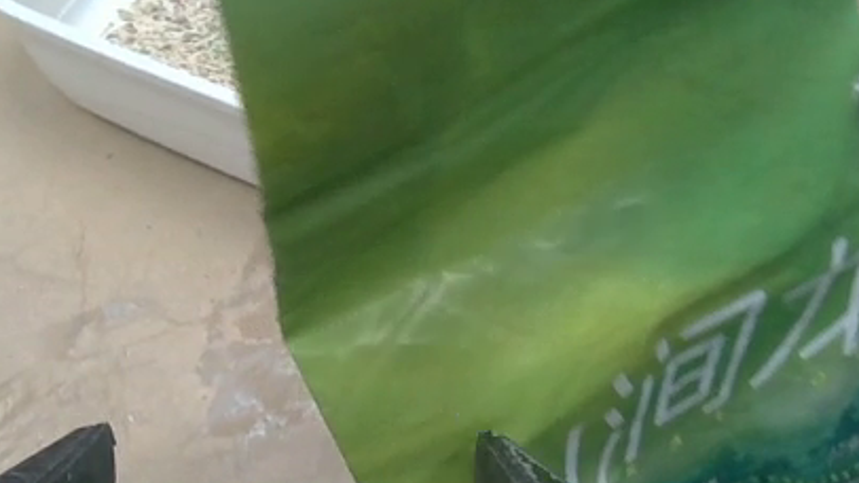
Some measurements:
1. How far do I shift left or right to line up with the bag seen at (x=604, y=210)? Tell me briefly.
Should be 5.7 cm to the right.
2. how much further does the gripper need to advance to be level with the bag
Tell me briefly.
Roughly 3.3 cm ahead of the tips.
